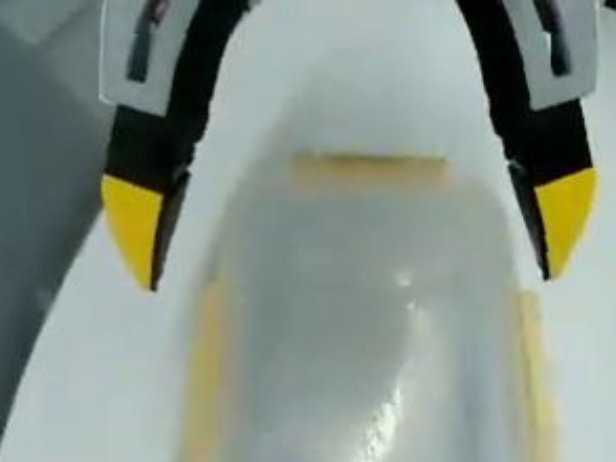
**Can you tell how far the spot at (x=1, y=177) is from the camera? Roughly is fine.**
roughly 25 cm

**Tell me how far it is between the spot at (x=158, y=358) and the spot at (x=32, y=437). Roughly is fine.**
roughly 9 cm

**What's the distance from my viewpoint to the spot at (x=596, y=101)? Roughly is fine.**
roughly 31 cm

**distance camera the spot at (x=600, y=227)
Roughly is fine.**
roughly 24 cm

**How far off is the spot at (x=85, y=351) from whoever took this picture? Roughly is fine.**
roughly 22 cm

